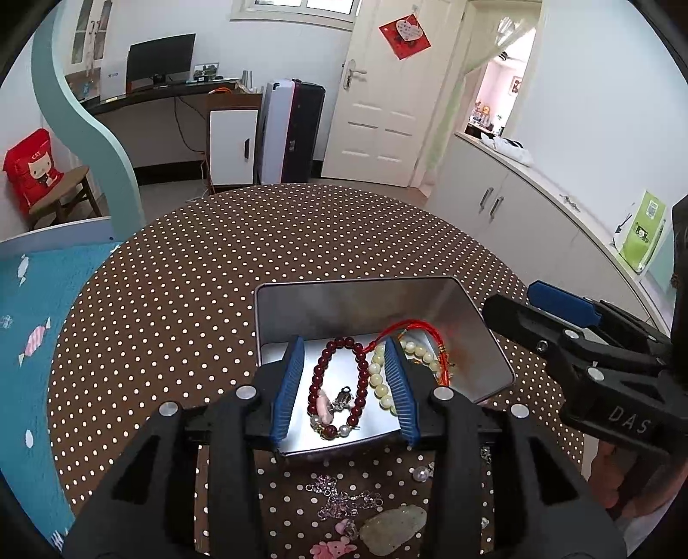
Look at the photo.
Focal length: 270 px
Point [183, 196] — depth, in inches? 61.9 in
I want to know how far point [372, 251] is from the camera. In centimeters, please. 30.4 cm
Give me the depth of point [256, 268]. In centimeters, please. 24.6 cm
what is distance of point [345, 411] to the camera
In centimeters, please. 16.4 cm
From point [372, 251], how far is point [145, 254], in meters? 0.258 m
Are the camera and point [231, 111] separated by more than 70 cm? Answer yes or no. yes
